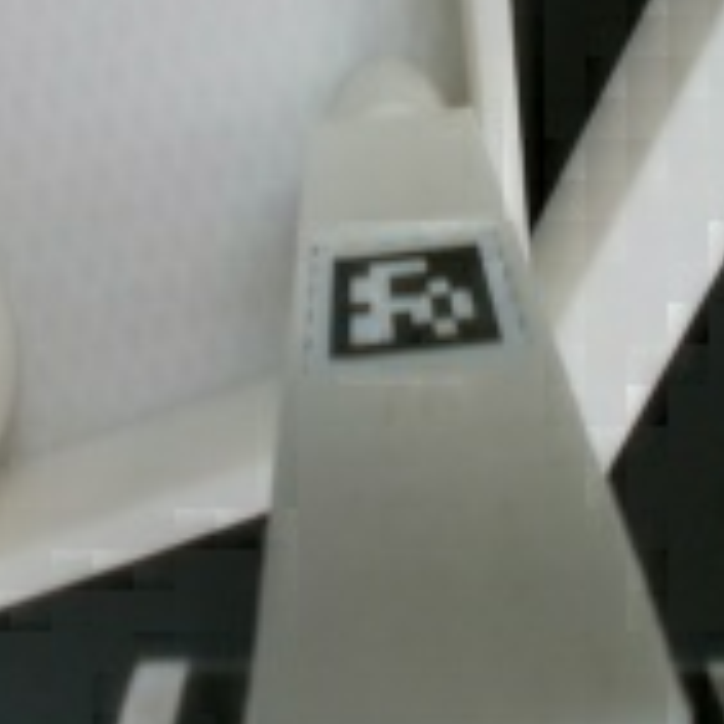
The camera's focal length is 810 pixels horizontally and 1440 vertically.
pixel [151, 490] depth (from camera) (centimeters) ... 17.6
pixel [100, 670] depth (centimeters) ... 20.8
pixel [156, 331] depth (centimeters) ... 18.6
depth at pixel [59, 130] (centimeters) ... 17.6
